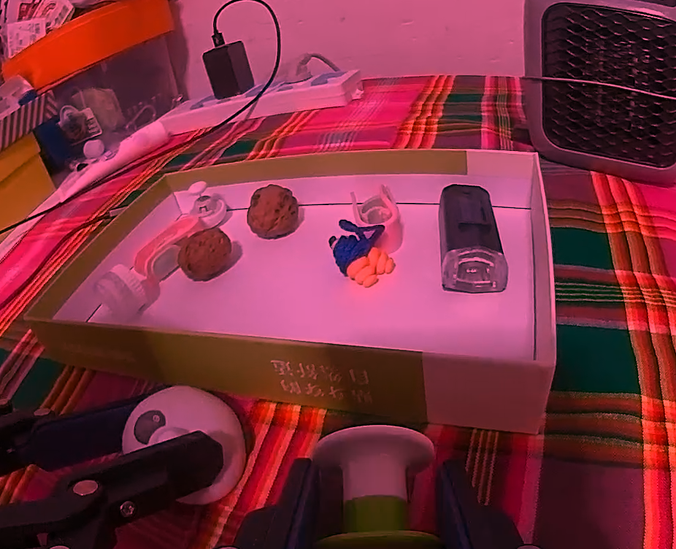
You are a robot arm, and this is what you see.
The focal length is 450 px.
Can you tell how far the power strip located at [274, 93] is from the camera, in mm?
472
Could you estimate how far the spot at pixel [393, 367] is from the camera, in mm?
127
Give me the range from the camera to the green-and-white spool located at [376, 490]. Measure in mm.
100
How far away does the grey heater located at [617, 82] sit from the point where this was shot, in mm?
214
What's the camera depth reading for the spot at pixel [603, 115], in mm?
230
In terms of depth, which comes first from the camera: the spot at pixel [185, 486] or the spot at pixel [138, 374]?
spot at pixel [185, 486]
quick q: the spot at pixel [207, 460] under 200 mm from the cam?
Yep
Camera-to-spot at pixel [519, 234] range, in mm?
214
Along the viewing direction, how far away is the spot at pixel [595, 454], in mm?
119
